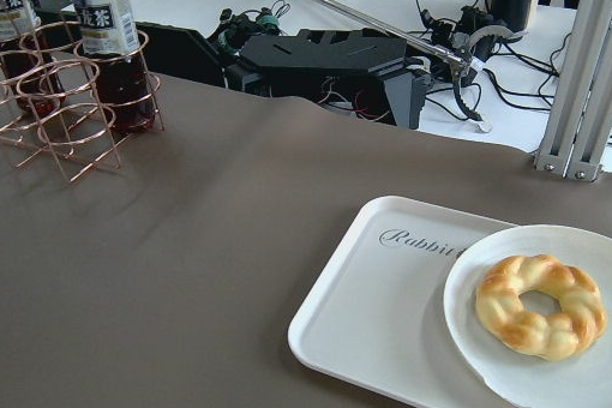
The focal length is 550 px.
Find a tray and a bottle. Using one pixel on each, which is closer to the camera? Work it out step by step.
Tray: pixel (369, 327), depth ≈ 48.3 cm
Bottle: pixel (102, 3), depth ≈ 61.3 cm
Comparison: 48.3 < 61.3
Closer to the camera: tray
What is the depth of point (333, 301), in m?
0.507
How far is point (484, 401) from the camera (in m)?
0.426
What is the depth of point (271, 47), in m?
0.836
